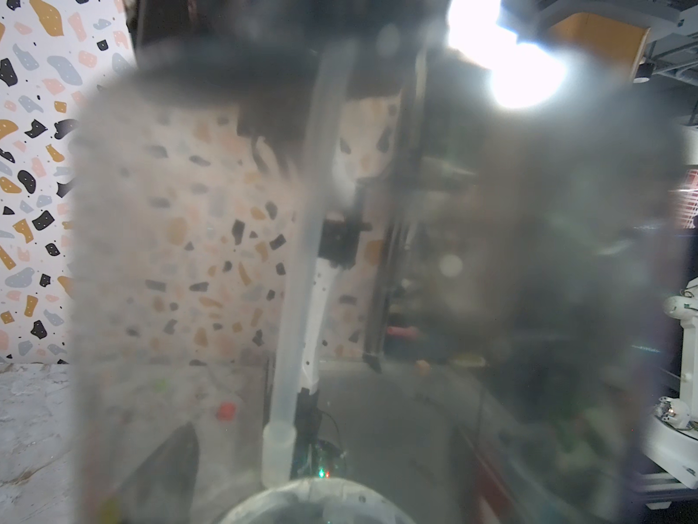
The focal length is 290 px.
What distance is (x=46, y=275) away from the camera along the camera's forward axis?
0.59 metres

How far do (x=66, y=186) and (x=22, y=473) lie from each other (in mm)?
483

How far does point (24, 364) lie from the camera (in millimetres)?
566

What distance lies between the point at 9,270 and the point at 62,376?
0.791 feet

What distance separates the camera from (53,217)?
568mm

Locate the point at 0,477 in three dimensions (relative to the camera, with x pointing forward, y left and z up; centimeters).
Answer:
(37.3, 50.7, -29.2)

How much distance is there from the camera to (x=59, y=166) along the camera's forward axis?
554 millimetres

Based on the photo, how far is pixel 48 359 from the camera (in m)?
0.62

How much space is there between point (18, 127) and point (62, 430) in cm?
54.0

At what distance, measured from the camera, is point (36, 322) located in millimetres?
600

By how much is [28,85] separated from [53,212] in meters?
0.22

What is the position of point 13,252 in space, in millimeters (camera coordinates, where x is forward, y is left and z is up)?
(561, 704, 20)

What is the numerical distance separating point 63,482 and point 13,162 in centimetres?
56.3

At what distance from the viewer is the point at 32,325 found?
1.965 ft

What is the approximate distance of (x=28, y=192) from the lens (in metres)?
0.55

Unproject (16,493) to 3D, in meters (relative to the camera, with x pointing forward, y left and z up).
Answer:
(0.360, 0.465, -0.302)

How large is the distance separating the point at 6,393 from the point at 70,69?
590 mm

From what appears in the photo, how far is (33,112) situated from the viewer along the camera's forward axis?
20.80 inches
